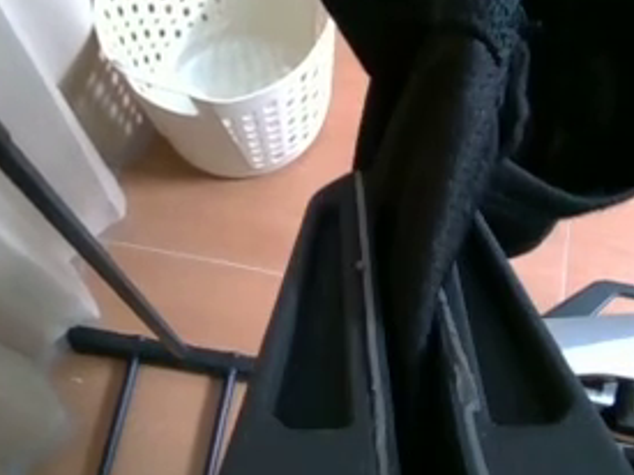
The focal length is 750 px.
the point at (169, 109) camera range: 115 cm
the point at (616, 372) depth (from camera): 100 cm
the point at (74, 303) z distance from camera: 122 cm
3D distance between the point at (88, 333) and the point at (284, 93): 53 cm
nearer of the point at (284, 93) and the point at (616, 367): the point at (616, 367)
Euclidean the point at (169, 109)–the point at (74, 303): 35 cm
